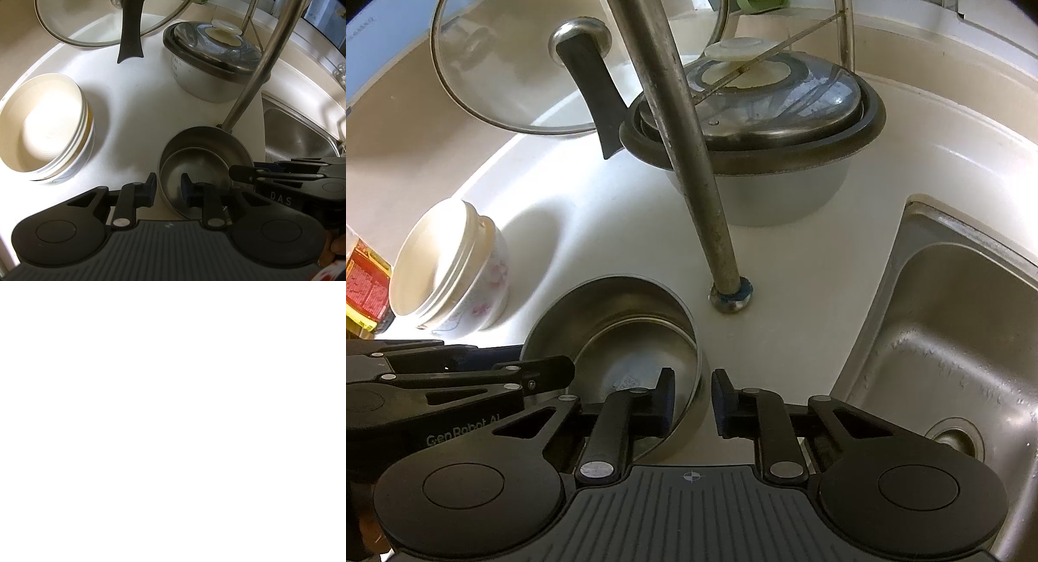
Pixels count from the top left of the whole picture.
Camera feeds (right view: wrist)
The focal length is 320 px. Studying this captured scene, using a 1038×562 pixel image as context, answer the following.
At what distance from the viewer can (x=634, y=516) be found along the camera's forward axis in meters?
0.04

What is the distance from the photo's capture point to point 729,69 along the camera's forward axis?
179mm

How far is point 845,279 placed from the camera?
0.20m

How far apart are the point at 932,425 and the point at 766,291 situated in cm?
28.6

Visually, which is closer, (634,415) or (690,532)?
(690,532)

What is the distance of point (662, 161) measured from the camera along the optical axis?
181mm

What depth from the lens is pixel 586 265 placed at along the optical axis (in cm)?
27.3

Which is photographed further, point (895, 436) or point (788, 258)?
point (788, 258)

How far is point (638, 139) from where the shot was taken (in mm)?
197

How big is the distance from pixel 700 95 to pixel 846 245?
0.15 m

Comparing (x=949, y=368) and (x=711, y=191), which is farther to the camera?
(x=949, y=368)

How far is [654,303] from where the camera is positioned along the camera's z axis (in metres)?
0.18

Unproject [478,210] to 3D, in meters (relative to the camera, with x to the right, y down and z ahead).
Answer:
(-0.276, -0.115, 0.364)

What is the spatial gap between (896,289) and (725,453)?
0.20 metres

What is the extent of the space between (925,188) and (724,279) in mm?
217

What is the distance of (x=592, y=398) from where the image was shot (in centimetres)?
18.1

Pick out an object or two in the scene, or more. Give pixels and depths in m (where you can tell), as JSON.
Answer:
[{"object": "red-labelled bottle", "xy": [366, 290]}, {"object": "steel rack pole", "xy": [693, 174], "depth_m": 0.127}, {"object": "steel sink", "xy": [952, 346], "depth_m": 0.282}]

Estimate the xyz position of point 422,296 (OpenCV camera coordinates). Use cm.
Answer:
(-26.2, 0.1, 24.8)
